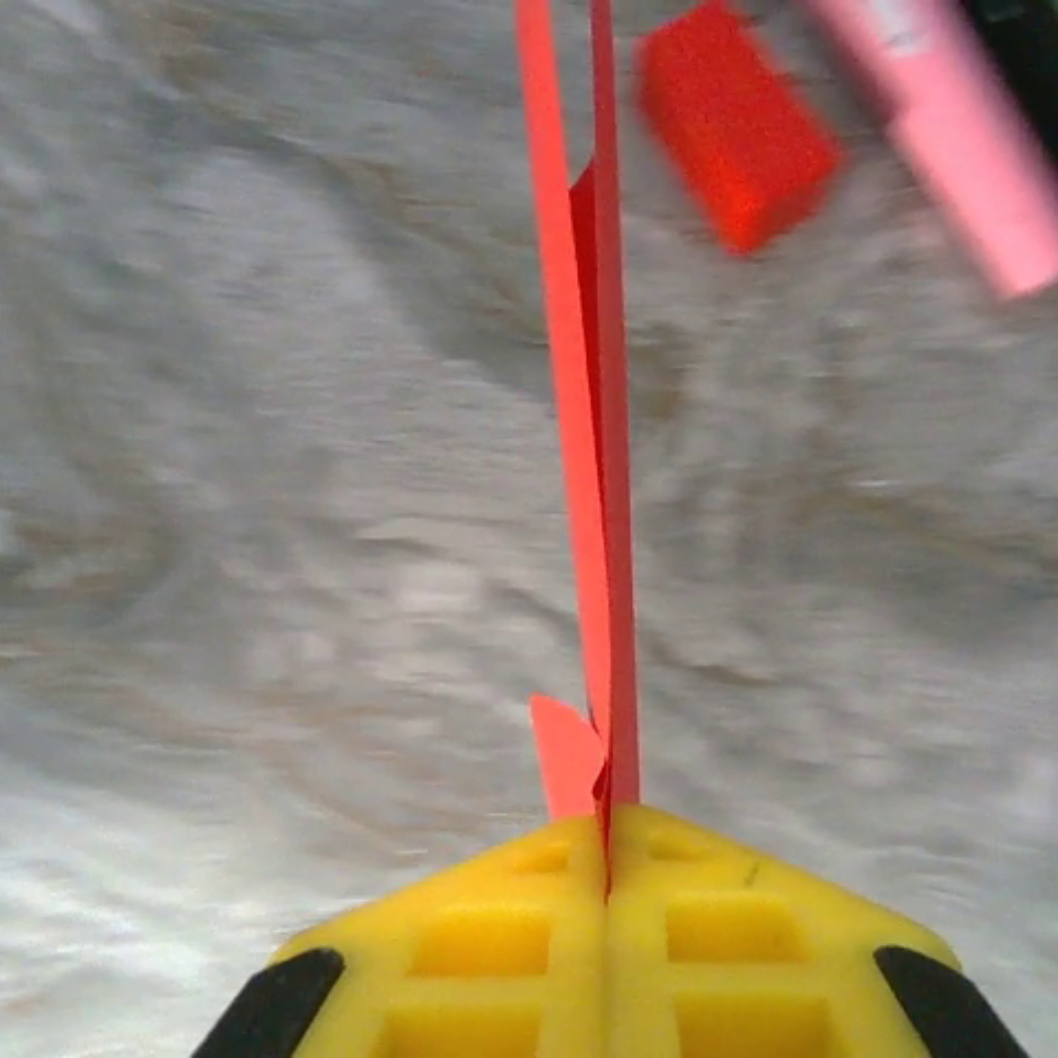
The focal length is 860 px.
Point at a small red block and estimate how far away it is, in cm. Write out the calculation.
Position in the image: (754, 155)
Endpoints: (674, 160), (789, 87)
Apparent span = sqrt((789 - 674)^2 + (160 - 87)^2) = 136 px
Real span: about 3.7 cm
Distance = focal length * real span / apparent span = 860 * 3.7 / 136 = 23.4 cm
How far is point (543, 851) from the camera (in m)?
0.08
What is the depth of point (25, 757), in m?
0.23
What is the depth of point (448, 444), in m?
0.24
